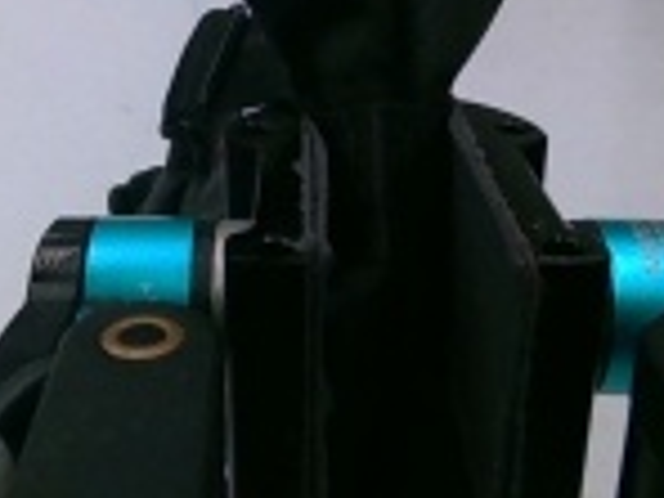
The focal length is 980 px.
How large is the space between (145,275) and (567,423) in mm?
35

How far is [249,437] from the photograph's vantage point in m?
0.079

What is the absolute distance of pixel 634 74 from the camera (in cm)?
33.9

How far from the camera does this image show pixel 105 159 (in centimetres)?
33.9

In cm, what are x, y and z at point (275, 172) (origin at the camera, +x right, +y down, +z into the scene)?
(-0.5, -0.7, 8.6)

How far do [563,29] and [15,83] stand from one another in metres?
0.208

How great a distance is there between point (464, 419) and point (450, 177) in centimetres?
2.2

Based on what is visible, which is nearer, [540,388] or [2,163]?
[540,388]

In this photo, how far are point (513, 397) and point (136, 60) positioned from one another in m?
0.315

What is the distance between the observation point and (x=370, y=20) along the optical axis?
0.088 m

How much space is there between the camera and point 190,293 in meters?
0.079

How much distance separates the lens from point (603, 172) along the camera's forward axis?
31.5cm

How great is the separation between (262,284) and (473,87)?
27.8cm

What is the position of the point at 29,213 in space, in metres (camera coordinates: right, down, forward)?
(-0.103, -0.012, 0.327)

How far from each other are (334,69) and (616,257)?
0.031 m

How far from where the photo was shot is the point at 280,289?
75mm

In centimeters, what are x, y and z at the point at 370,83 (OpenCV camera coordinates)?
(0.3, -1.5, 8.8)

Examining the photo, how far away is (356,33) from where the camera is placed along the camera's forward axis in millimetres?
88

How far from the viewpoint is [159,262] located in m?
0.080
